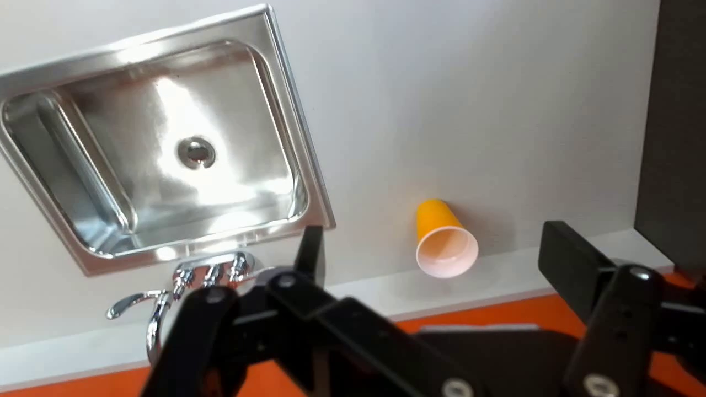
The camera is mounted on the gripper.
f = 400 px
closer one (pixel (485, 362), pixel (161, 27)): pixel (485, 362)
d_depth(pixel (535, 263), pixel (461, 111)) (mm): 96
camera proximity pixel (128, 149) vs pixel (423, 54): pixel (423, 54)
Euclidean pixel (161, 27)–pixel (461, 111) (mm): 450
